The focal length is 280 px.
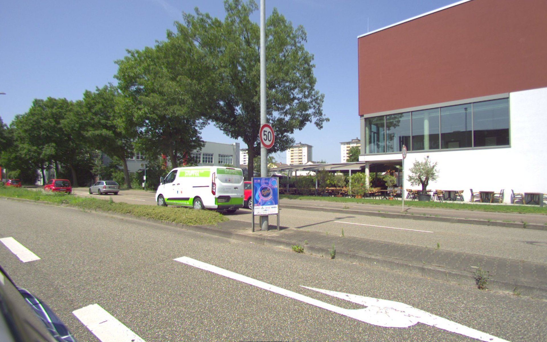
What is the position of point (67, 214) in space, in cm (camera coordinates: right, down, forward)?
(-840, 180, 1182)

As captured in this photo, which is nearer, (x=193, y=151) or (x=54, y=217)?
(x=54, y=217)

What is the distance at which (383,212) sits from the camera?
1319cm

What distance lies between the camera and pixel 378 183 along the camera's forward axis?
31.2 m

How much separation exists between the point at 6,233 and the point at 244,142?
1749cm

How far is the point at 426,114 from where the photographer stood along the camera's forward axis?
22.5 meters

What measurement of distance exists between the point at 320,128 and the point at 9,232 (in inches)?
759

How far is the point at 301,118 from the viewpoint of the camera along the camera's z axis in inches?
848

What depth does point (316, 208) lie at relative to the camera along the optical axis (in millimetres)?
15162

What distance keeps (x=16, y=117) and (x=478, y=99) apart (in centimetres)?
6510

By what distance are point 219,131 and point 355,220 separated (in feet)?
62.7

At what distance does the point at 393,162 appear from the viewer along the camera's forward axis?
87.5ft

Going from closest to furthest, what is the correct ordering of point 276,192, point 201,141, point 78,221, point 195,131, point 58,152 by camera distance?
point 276,192, point 78,221, point 195,131, point 201,141, point 58,152

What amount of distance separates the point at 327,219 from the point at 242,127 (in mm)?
13419

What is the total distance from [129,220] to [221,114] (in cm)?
1363

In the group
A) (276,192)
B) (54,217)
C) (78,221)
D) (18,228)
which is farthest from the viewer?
(54,217)

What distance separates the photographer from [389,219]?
12.0m

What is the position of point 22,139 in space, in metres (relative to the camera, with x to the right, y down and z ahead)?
(-45.95, -5.48, 52.85)

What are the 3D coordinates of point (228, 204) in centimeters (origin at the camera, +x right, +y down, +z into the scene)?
(-150, 120, 1032)

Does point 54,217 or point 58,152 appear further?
point 58,152

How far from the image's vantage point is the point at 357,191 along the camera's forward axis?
21705mm

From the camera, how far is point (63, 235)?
738cm

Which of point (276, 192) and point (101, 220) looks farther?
point (101, 220)
